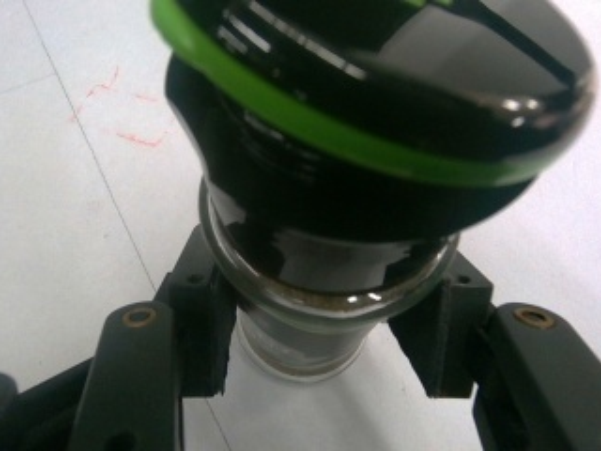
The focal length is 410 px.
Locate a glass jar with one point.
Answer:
(318, 280)

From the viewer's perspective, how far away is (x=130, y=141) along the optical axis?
0.165 m

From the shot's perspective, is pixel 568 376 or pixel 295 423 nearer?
pixel 568 376

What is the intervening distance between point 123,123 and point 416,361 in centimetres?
14.9

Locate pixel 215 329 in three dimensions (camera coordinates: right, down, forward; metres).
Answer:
(-0.015, 0.018, 0.072)

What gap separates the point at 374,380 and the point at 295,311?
77 mm

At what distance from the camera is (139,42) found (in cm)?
19.2

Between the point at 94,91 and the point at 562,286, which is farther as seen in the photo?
the point at 94,91

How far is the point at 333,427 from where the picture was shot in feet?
0.398

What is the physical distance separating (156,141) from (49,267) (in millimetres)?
64

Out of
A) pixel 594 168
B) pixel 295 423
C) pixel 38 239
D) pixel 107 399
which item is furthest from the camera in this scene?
pixel 594 168

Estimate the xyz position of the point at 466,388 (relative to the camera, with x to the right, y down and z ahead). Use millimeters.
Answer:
(31, 30, 77)

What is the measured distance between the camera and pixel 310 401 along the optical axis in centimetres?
12.4

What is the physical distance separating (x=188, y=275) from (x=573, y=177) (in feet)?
0.531

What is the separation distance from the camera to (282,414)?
0.122 m

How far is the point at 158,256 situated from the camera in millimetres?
143

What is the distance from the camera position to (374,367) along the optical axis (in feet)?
0.426

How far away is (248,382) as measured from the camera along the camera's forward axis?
0.411ft
